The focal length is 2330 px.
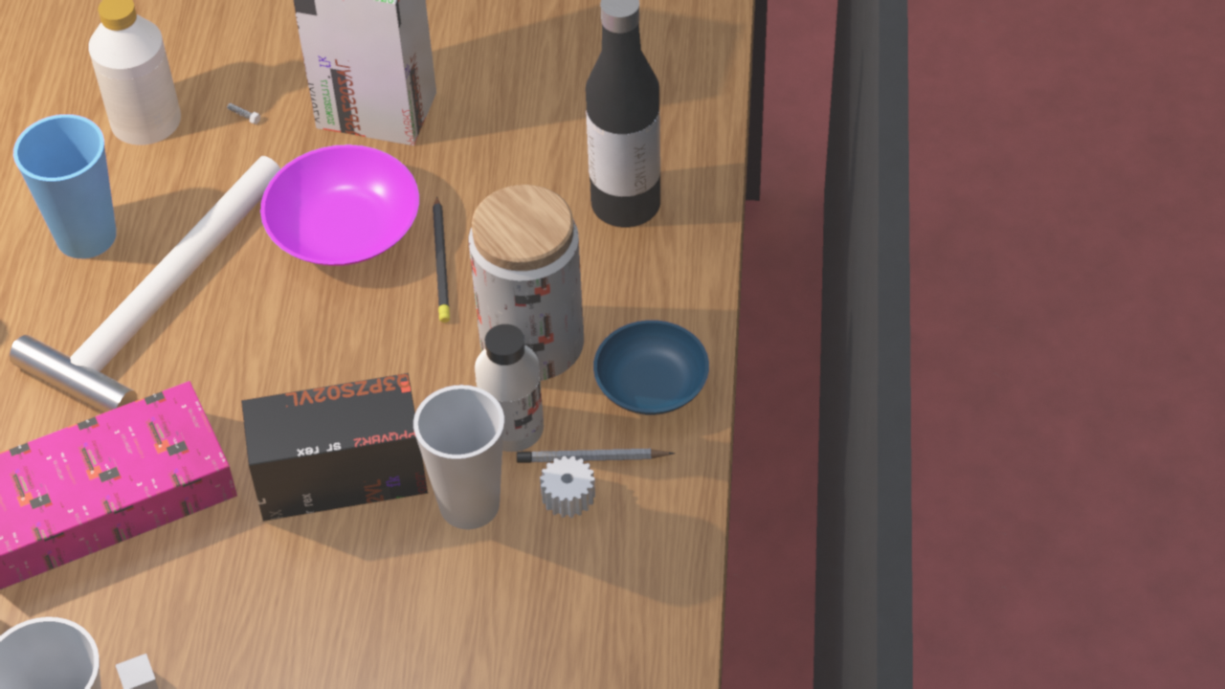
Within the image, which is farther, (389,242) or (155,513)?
(389,242)

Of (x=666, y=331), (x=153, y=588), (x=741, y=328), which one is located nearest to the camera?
(x=153, y=588)

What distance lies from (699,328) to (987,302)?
1.016 metres

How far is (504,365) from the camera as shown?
5.749 feet

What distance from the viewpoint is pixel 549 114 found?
204.7 centimetres

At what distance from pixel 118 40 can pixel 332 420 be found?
42.4 cm

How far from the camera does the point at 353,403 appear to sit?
176.3cm

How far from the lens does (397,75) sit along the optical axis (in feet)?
6.432

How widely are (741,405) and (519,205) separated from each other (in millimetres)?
1011

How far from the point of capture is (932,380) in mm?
2765

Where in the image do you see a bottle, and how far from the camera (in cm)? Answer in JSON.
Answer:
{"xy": [133, 75], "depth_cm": 197.0}

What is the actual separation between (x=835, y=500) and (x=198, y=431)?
0.596 metres

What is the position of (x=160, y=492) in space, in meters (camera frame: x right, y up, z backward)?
(-0.342, -0.112, -1.759)

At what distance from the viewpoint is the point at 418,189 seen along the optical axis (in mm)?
1996

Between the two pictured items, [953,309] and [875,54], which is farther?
[953,309]

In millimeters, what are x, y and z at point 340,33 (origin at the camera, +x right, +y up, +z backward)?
(-227, 259, -1938)

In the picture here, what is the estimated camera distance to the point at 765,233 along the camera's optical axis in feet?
9.551

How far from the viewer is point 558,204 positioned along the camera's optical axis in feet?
5.836
